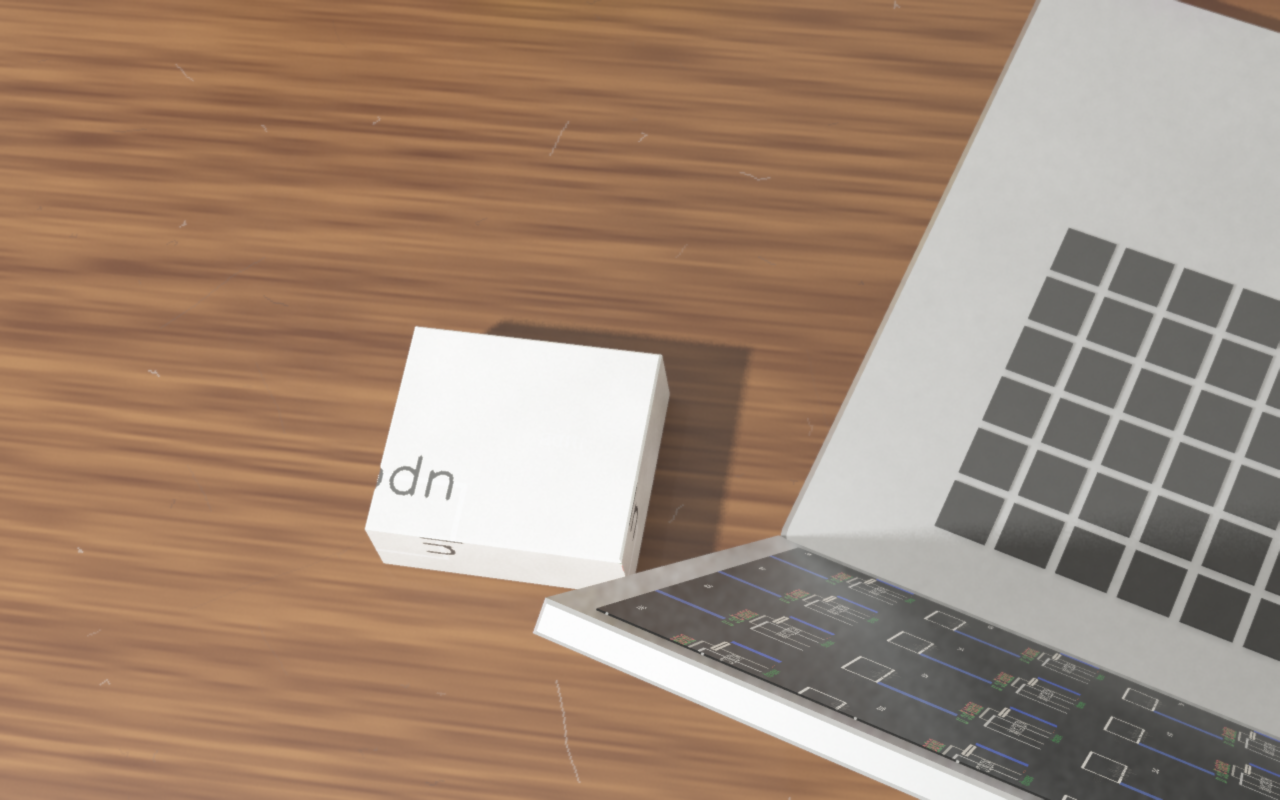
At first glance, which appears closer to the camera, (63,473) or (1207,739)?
(1207,739)

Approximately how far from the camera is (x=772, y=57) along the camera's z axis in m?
0.749

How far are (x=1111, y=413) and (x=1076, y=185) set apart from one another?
8.1 cm

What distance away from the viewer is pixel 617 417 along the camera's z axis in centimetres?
66.2

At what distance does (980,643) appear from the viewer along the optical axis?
59.1 cm

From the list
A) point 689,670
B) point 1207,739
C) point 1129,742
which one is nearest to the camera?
point 689,670

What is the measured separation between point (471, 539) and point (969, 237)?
7.36 inches

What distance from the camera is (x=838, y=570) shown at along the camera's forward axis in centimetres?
63.0

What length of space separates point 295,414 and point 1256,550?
302mm

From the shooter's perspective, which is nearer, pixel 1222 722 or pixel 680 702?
pixel 1222 722

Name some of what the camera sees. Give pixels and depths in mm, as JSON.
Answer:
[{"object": "box", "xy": [519, 459], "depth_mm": 659}]

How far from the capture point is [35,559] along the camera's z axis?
69.3cm

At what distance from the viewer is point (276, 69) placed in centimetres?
76.7

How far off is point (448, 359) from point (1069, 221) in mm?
202

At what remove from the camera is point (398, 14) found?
77.2 centimetres

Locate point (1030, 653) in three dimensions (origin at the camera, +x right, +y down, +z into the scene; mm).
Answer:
(108, 70, 604)

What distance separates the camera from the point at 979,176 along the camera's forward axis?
70.6 cm

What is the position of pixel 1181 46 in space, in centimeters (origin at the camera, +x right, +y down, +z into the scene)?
(17.8, -11.6, 72.0)
